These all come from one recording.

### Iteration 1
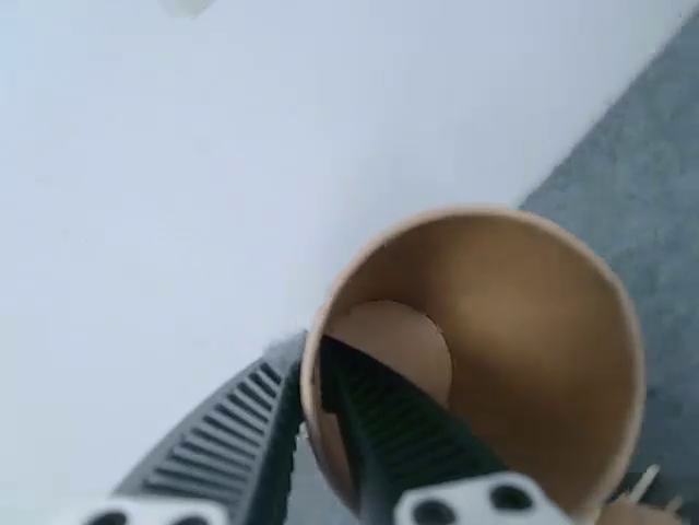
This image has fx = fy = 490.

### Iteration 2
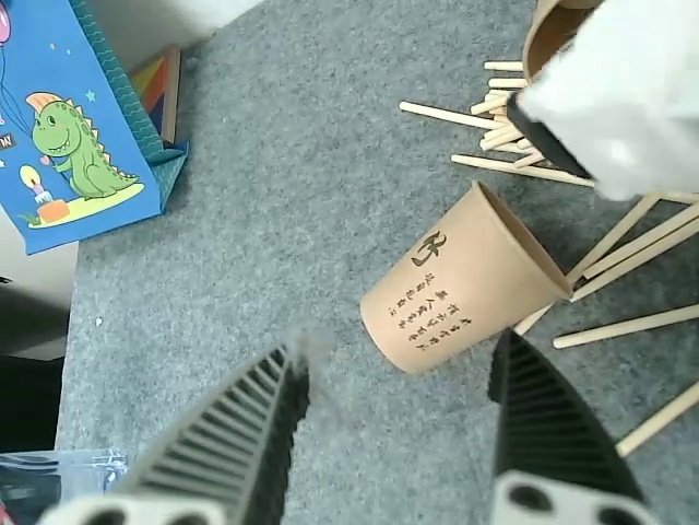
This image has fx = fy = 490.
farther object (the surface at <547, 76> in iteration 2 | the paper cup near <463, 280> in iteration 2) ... The paper cup near <463, 280> in iteration 2
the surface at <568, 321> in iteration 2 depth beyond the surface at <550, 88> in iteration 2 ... 14.2 centimeters
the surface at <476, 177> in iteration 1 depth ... 49.4 centimeters
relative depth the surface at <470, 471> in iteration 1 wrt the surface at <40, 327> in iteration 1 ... -27.1 centimeters
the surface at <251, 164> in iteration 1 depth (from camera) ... 38.2 centimeters
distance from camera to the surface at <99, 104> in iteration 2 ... 40.6 centimeters
